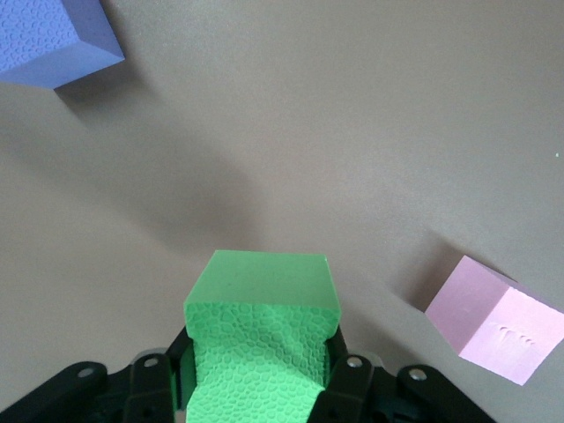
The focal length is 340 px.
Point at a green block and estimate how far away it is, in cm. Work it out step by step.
Pixel: (263, 310)
Edges: (191, 337), (330, 337)
Apparent span = 330 - 191 = 139 px
Actual span ≈ 5.3 cm
Distance = focal length × actual span / apparent span = 340 × 5.3 / 139 = 13.0 cm
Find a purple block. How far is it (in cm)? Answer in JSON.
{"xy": [55, 41], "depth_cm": 18.9}
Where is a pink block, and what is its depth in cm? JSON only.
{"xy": [498, 326], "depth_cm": 24.1}
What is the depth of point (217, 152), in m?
0.265
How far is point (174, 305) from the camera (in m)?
0.297
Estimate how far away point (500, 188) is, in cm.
27.6
